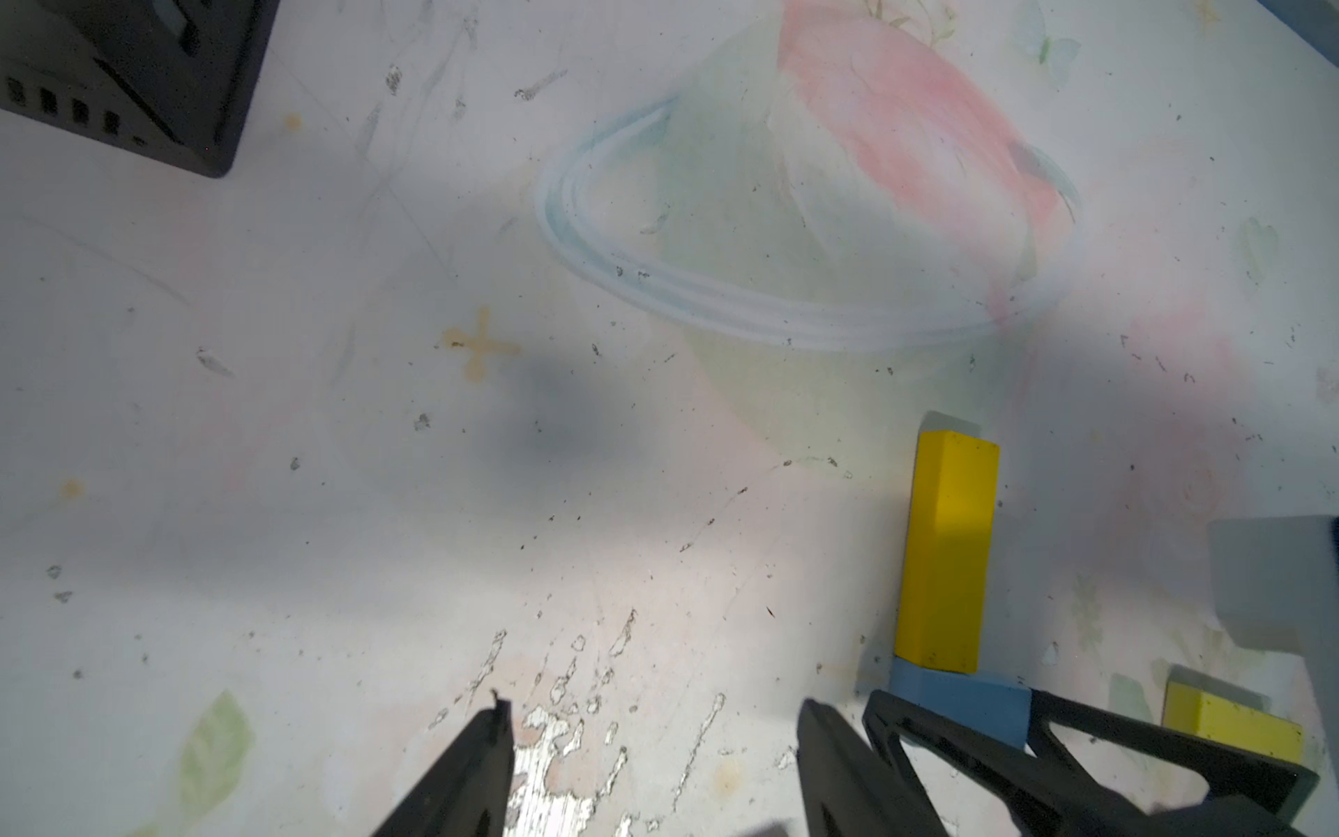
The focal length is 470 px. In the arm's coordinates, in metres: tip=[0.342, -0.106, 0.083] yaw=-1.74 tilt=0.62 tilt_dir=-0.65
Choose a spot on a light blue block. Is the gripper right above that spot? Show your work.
Light blue block: pixel (983, 702)
Spot straight below the gripper: (592, 614)
Error right in the picture ≈ 0.155 m
Error up in the picture ≈ -0.039 m
Picture right, in the arm's axes = (cos(yaw), sin(yaw)) = (cos(-1.74), sin(-1.74)) = (-0.168, -0.986)
Picture up, in the arm's axes = (-sin(yaw), cos(yaw)) = (0.986, -0.168)
Move = error right × picture right + error up × picture up = 0.155 × (-0.168, -0.986) + (-0.039) × (0.986, -0.168) = (-0.064, -0.146) m
New position = tip + move = (0.342, -0.106) + (-0.064, -0.146) = (0.278, -0.252) m
Distance to move = √((-0.064)² + (-0.146)²) = 0.159 m
Lined up (within 0.02 m)? 0.159 ≥ 0.02, so no
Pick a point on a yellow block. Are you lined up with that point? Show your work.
Yellow block: pixel (950, 521)
Spot straight below the gripper: (592, 614)
Error right in the picture ≈ 0.143 m
Error up in the picture ≈ 0.028 m
Picture right, in the arm's axes = (cos(yaw), sin(yaw)) = (cos(-1.74), sin(-1.74)) = (-0.168, -0.986)
Picture up, in the arm's axes = (-sin(yaw), cos(yaw)) = (0.986, -0.168)
Move = error right × picture right + error up × picture up = 0.143 × (-0.168, -0.986) + 0.028 × (0.986, -0.168) = (0.004, -0.146) m
New position = tip + move = (0.342, -0.106) + (0.004, -0.146) = (0.346, -0.252) m
Distance to move = √(0.004² + (-0.146)²) = 0.146 m
Lined up (within 0.02 m)? 0.146 ≥ 0.02, so no
